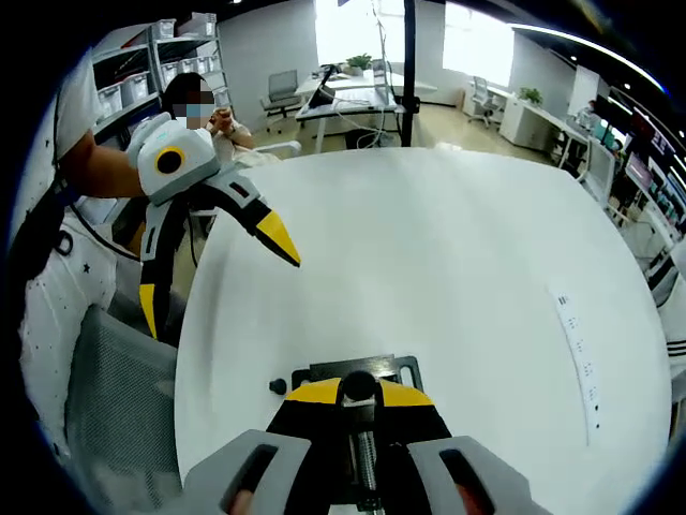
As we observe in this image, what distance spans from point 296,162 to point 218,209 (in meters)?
0.416

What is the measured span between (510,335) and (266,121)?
13.658 ft

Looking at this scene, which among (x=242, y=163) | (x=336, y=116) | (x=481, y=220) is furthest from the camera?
(x=242, y=163)

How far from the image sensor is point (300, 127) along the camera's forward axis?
268.3cm

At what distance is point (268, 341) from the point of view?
255 mm

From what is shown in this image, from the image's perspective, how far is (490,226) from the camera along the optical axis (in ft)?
1.157

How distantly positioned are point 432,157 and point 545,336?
47.4 centimetres

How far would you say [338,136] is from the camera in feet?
7.620

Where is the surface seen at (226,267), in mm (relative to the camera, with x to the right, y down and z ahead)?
(-202, -6, 326)

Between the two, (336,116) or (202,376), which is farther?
(336,116)

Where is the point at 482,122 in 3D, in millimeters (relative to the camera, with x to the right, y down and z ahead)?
(2232, -2558, 2832)

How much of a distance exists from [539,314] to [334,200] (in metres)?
0.397

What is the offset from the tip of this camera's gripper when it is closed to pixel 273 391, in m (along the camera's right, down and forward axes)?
(-0.089, 0.067, 0.086)

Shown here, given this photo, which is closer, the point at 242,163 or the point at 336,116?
the point at 336,116

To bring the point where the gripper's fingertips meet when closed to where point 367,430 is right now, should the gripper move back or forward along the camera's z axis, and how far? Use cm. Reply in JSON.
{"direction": "forward", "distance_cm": 3.9}

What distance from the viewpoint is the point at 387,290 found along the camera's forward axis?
29.1 cm

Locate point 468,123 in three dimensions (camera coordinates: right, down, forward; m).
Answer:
(1.823, -2.324, 2.695)

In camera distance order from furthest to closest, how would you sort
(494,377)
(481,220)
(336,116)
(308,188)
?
(336,116) > (308,188) > (481,220) > (494,377)

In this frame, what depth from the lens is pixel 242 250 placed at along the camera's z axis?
0.344m

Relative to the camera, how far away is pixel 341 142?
2219mm

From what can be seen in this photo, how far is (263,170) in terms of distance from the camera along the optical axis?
0.503 meters

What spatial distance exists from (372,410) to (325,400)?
11.1 cm

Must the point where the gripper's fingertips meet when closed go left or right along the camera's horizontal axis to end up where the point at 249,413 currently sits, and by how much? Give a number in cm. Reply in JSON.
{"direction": "left", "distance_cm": 12.1}

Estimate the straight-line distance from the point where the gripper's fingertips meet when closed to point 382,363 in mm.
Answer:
77

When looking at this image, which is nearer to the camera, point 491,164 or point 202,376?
point 202,376

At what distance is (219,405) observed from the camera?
8.09 inches
